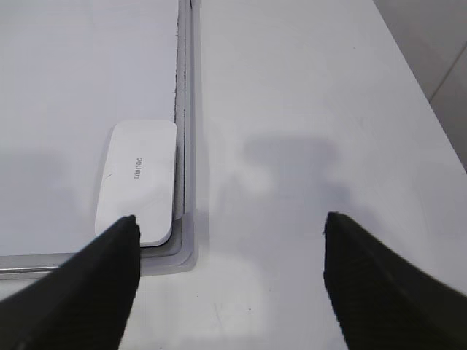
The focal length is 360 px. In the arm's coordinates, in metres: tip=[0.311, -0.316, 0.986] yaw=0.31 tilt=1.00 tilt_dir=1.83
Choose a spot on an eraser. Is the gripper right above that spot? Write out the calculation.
Eraser: pixel (139, 179)
Where the gripper would land: (210, 326)
Gap right in the image ~ -0.063 m
Gap up in the image ~ 0.111 m
Image right, in the arm's axes = (cos(yaw), sin(yaw)) = (cos(0.31), sin(0.31)) = (0.952, 0.305)
Image up, in the arm's axes = (-sin(yaw), cos(yaw)) = (-0.305, 0.952)
Move = gap right * image right + gap up * image up = -0.063 * (0.952, 0.305) + 0.111 * (-0.305, 0.952) = (-0.094, 0.086) m
New position = tip + move = (0.311, -0.316) + (-0.094, 0.086) = (0.217, -0.230) m
Length of the move = sqrt((-0.094)**2 + 0.086**2) = 0.127 m
Lined up (within 0.02 m)? 0.127 >= 0.02, so no
